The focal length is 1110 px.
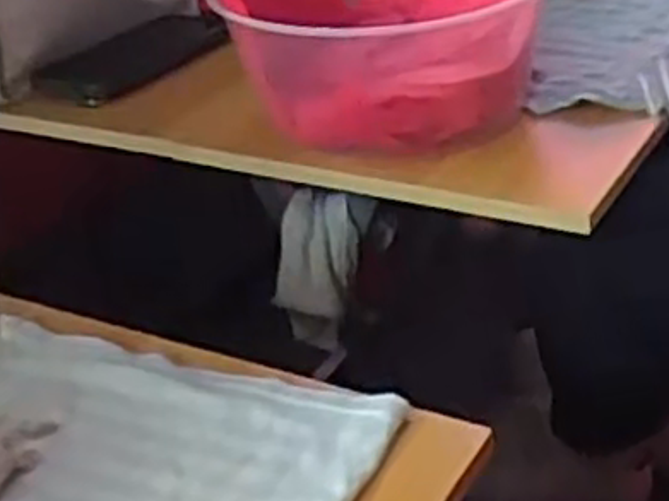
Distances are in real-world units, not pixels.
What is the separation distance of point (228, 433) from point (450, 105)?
250mm

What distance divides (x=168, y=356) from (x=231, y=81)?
0.269 m

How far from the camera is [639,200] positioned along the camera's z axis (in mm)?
670

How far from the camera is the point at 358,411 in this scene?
557 mm

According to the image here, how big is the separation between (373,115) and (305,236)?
0.894 feet

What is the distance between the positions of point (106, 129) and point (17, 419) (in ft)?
0.920

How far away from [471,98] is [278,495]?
0.293 m

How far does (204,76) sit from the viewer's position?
0.840 meters

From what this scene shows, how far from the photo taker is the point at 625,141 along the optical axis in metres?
0.696

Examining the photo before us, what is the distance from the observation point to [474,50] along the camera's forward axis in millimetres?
699

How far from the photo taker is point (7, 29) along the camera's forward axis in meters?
0.836

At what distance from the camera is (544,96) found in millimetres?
743

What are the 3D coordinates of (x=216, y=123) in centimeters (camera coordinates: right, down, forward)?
(-8.0, -8.6, 76.4)

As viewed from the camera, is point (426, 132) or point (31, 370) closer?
point (31, 370)

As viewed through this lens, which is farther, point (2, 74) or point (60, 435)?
point (2, 74)

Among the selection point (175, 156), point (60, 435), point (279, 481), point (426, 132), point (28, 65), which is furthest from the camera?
point (28, 65)

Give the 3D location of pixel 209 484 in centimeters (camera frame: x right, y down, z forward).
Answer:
(-5.7, 10.8, 53.3)

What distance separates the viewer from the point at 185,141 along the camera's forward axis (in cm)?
76.2

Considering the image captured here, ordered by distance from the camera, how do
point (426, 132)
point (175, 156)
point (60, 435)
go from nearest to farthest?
1. point (60, 435)
2. point (426, 132)
3. point (175, 156)

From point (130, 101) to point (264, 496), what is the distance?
404 millimetres

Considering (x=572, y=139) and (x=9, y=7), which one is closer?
(x=572, y=139)

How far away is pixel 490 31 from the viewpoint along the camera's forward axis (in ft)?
2.277

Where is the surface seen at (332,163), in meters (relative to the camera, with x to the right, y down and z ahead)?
(-0.001, -0.055, 0.707)
